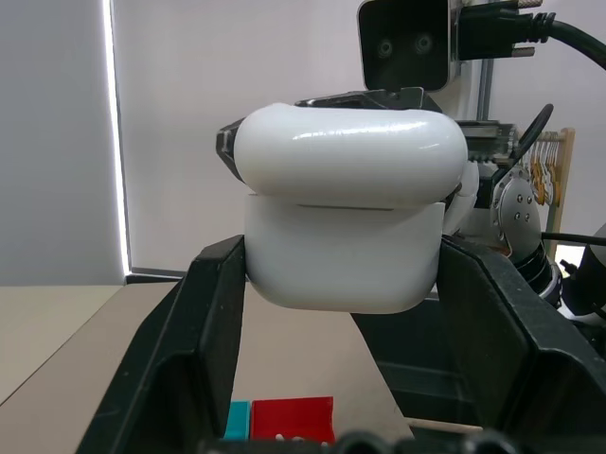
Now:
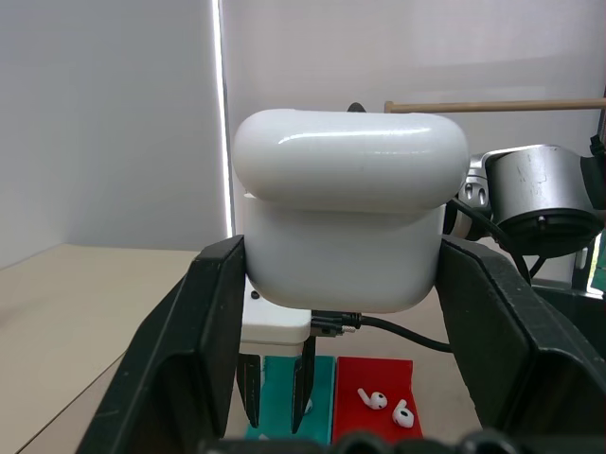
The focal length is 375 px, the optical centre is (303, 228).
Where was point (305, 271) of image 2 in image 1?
moved
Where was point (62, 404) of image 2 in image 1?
out of view
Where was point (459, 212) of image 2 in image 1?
hidden
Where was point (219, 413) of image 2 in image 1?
on the gripper
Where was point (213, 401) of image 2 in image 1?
on the gripper
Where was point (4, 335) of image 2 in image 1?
out of view
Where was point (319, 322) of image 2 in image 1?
hidden
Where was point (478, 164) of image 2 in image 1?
hidden
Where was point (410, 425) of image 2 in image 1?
out of view
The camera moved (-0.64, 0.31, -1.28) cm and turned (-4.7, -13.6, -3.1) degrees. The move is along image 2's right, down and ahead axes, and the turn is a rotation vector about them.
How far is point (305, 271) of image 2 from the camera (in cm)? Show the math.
In image 1: it moved, so can't triangulate
Depth by eye ≈ 9.4 cm
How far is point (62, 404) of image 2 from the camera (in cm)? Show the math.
In image 1: out of view, so can't triangulate
Depth by eye ≈ 33.9 cm
